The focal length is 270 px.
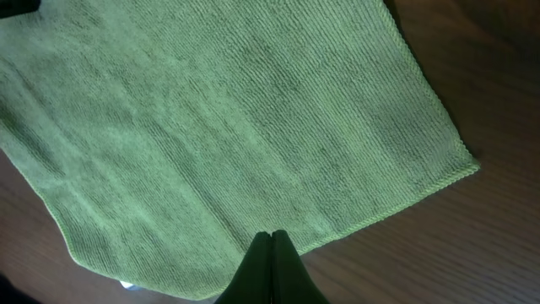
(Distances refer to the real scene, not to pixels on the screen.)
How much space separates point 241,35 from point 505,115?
151 mm

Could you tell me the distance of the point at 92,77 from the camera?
195mm

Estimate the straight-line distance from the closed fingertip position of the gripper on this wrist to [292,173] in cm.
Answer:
9.0

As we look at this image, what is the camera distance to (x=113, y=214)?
23.3cm

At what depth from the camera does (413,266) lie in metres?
0.181

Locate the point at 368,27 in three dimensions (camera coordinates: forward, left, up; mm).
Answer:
(145, -54, 66)

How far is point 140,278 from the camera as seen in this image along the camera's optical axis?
249 millimetres

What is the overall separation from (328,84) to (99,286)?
0.943 feet

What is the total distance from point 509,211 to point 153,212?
0.790ft

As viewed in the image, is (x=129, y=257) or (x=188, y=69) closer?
(x=188, y=69)

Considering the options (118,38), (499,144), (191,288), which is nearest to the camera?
(499,144)

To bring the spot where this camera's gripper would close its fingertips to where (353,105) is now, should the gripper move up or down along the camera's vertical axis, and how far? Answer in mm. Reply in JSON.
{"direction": "up", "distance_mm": 61}

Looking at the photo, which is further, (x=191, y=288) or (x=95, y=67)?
(x=191, y=288)

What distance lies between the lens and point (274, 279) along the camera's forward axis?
0.224 feet

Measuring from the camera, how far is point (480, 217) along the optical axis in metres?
0.162

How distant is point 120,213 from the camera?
231 millimetres

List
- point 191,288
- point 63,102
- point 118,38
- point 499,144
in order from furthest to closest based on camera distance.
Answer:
1. point 191,288
2. point 63,102
3. point 118,38
4. point 499,144

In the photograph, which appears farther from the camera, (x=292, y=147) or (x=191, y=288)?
(x=191, y=288)

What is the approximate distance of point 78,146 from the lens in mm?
218

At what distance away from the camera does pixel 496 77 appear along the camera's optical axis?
0.459 ft

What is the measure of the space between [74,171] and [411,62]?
0.857ft

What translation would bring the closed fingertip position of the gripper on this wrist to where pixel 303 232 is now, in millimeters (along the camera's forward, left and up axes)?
(98, -25, -23)

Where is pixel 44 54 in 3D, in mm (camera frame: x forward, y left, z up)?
(200, 165, 71)

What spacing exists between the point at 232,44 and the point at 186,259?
17.4 cm

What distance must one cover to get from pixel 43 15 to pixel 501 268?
0.345 meters

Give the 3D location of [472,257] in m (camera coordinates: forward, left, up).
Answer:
(0.170, -0.129, -0.067)

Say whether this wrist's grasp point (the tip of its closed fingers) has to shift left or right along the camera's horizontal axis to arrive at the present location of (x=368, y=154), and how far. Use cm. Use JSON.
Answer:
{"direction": "right", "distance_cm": 6.2}
